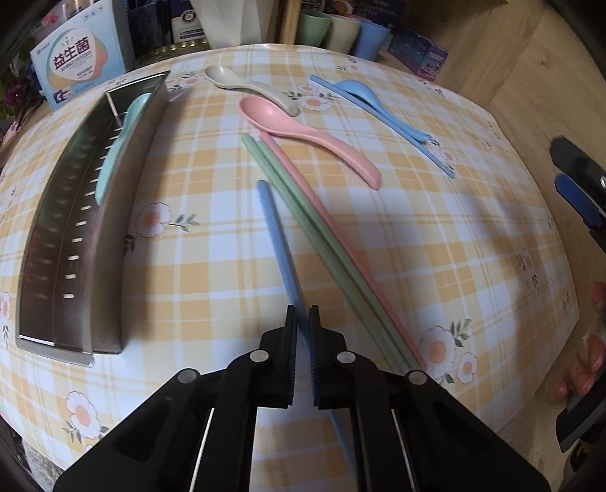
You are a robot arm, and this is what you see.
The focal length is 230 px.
Along the viewing direction, how far away is point <423, 367>? Approximately 13.0 cm.
Nearer to camera: point <426, 100>, or point <292, 180>? Point <292, 180>, I think.
Give the 3D distance separating point <292, 180> and point <423, 367>. It's about 16.8 cm.
In this picture, how far from the camera is point <463, 375>? Estimated at 13.0 cm.
